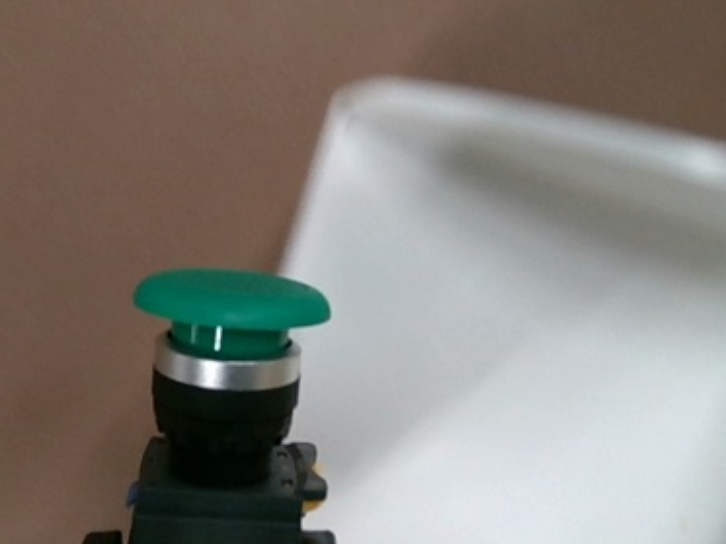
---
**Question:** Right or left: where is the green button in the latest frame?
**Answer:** left

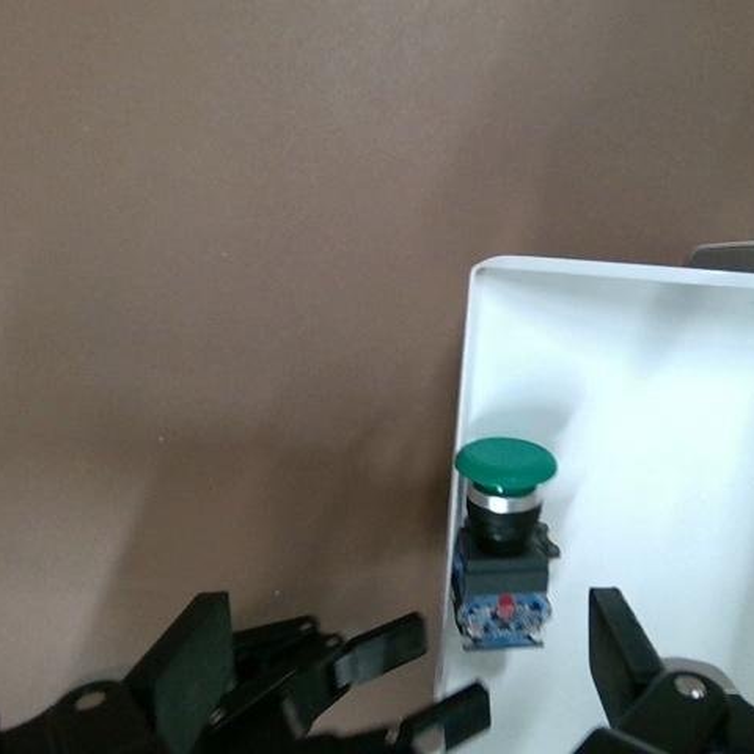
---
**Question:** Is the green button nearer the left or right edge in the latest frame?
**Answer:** right

